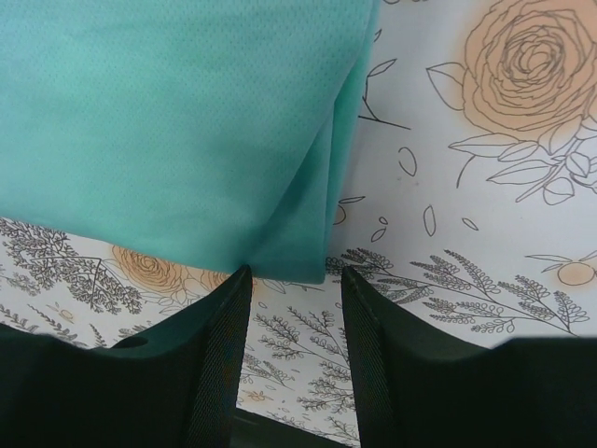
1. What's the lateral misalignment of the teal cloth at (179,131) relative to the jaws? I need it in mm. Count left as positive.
36
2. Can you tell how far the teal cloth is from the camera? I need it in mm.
113
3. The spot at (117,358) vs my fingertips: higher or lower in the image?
lower
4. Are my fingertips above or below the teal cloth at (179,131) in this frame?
below
